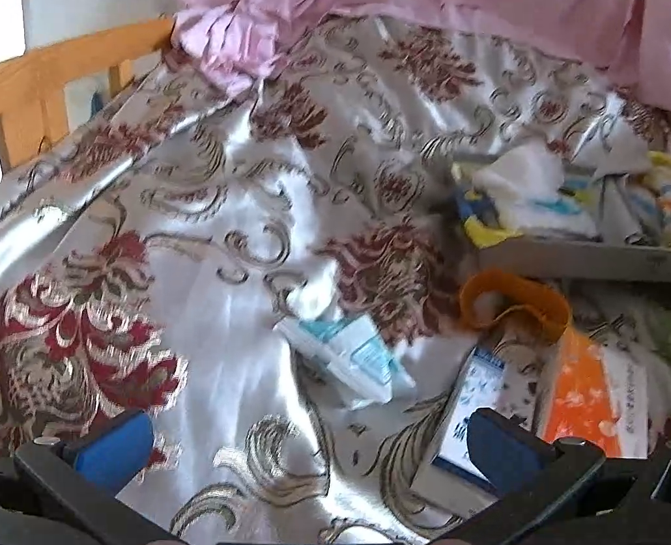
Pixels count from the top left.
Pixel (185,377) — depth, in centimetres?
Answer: 24.4 cm
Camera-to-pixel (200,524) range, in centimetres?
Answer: 20.7 cm
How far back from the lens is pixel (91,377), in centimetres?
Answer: 23.8 cm
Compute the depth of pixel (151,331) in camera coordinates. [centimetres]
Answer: 25.2 cm
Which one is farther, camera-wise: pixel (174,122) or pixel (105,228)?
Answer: pixel (174,122)
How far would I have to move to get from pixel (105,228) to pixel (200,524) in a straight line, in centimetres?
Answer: 21.5 cm
